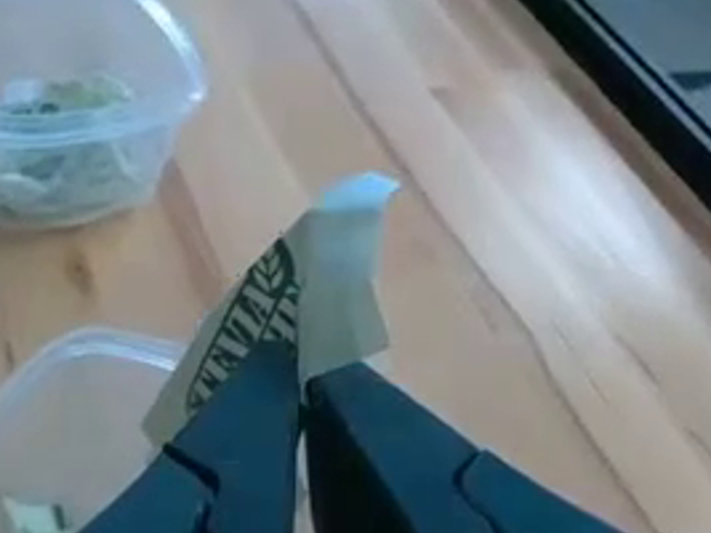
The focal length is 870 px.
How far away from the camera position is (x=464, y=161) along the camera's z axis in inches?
14.73

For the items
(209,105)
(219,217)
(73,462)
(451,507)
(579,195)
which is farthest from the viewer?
(579,195)

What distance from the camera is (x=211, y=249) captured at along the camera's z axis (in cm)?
29.9

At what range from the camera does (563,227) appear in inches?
14.28

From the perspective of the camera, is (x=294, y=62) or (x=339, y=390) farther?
(x=294, y=62)

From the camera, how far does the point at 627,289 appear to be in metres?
0.350

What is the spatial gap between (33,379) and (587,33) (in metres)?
0.356

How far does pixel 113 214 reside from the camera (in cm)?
29.2

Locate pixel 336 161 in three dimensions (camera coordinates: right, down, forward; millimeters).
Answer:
(-8, -42, 350)

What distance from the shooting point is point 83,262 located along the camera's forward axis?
0.277 m

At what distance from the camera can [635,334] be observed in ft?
1.097

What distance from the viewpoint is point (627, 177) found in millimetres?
401

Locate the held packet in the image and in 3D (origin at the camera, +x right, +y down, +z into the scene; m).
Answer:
[280, 310], at (-0.009, 0.005, 0.107)

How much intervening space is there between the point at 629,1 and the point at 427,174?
244.5 cm

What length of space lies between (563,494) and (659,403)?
59 millimetres

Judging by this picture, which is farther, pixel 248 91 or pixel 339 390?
pixel 248 91

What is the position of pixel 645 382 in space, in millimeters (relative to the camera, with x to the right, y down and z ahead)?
(99, 40, 319)

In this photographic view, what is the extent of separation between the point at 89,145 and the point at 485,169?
0.607 feet
